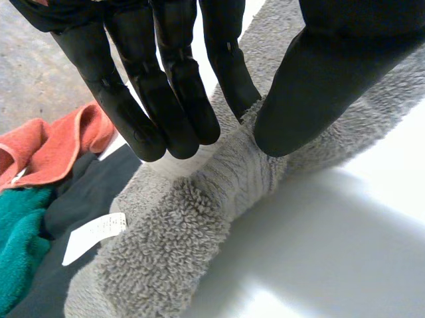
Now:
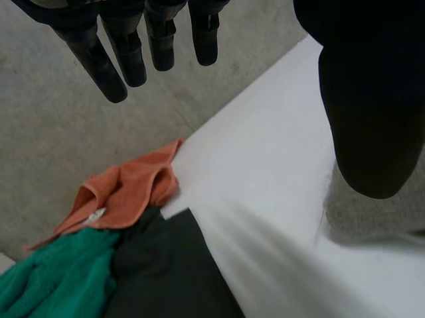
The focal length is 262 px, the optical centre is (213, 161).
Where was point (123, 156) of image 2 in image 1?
[52, 114]
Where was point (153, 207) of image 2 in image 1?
[87, 153]
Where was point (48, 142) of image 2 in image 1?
out of view
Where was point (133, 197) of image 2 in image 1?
[61, 148]
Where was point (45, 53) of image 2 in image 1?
out of view
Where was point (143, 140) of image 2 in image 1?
[71, 92]
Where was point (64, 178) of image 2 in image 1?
out of view
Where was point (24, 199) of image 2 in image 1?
out of view
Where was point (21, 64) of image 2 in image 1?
out of view
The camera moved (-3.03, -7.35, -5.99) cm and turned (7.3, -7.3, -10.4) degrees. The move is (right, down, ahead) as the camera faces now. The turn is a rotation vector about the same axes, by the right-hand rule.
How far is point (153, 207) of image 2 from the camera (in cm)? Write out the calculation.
Match in image 1: (87, 153)
Lens distortion: small
Corrected for the turn = (87, 153) rotated by (-7.3, 7.3, 10.4) degrees = (126, 167)
Shift in y = 167 - 207 = -40 px
Pixels from centre = 167 - 161 = 6 px
Depth = (focal length * move down - pixels from centre * move ahead) / shift = (262 * (-7.35) - 6 * (-5.99)) / (-40) = (-1925.7 - (-35.94)) / (-40) = -1889.76 / (-40) = 47.2 cm
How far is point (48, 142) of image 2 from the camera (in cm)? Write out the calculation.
Match in image 1: out of view, so can't triangulate
Depth by eye: about 63.5 cm
